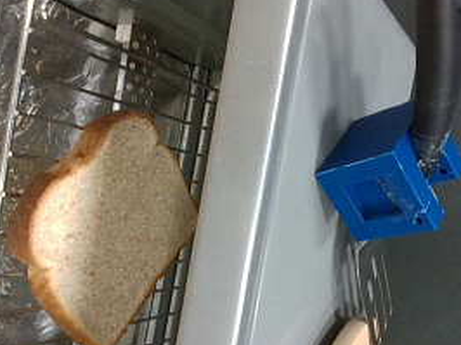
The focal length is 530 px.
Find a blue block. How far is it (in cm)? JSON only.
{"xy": [371, 177], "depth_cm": 21.9}
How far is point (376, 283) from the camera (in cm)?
29.4
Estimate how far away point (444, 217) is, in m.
0.486
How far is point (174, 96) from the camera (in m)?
0.409
